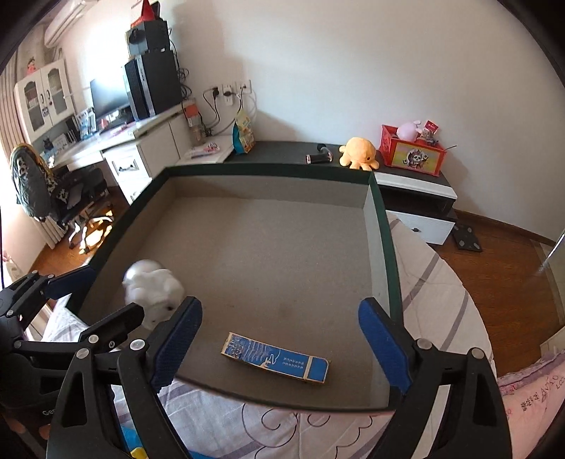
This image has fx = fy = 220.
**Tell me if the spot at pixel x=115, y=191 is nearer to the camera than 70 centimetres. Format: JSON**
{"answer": false}

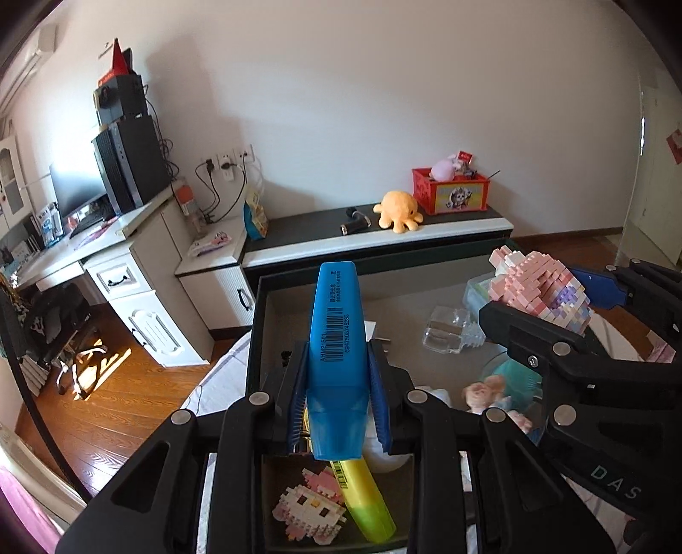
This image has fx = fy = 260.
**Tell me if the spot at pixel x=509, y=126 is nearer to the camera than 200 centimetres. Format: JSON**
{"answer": true}

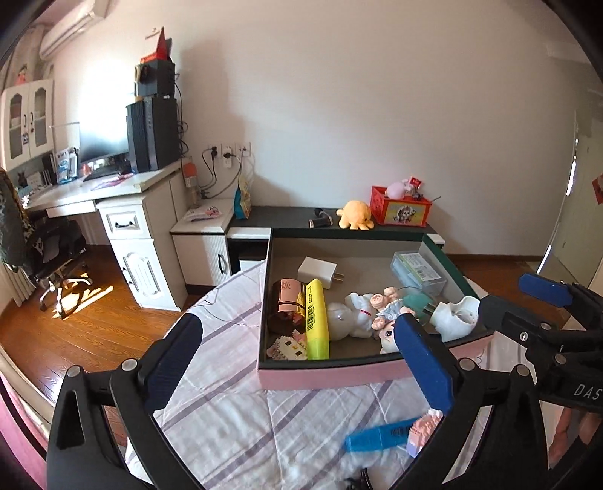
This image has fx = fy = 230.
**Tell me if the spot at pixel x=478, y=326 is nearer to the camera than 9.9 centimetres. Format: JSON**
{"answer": false}

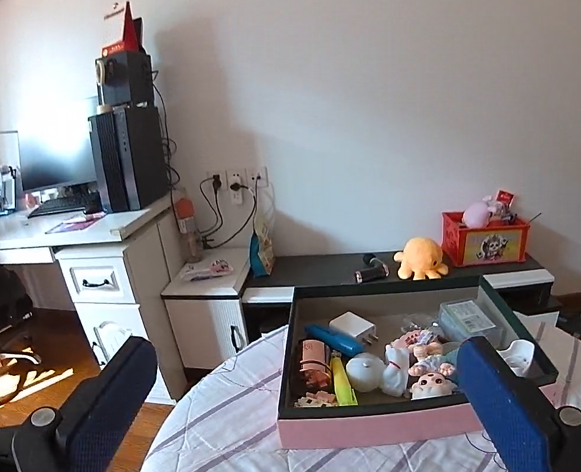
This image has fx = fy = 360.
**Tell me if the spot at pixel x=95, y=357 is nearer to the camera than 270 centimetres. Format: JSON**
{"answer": true}

